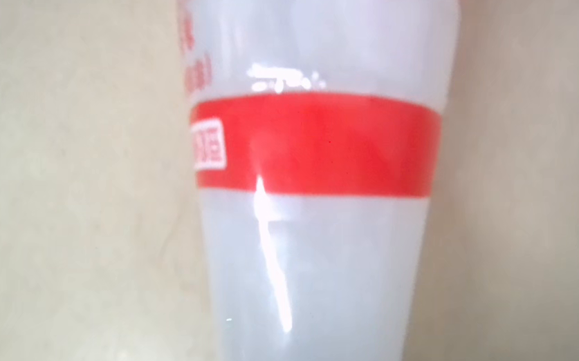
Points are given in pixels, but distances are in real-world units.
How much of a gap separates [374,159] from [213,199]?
0.100ft

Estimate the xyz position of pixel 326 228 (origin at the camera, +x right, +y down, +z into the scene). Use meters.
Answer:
(0.006, 0.007, 0.078)

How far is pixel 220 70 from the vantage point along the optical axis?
84 millimetres

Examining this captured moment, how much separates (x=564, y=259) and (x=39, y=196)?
0.457ft

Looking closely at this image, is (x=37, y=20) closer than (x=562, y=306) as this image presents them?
No

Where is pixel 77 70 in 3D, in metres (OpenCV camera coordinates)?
(-0.064, -0.031, 0.143)

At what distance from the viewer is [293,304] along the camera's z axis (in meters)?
0.079

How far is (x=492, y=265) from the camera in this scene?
104 mm

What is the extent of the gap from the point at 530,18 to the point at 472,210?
46mm

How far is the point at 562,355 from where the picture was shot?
0.322ft

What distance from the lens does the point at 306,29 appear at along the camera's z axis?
79mm

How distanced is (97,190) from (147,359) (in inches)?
1.81

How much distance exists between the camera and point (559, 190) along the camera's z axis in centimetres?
10.3

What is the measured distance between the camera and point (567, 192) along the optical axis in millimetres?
102

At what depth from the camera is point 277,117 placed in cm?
7.9

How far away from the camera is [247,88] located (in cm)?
8.1

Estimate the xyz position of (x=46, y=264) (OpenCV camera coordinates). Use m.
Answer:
(-0.069, 0.022, 0.135)

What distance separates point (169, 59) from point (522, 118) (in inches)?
3.76

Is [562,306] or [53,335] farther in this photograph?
[53,335]

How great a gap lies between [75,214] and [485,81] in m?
0.115
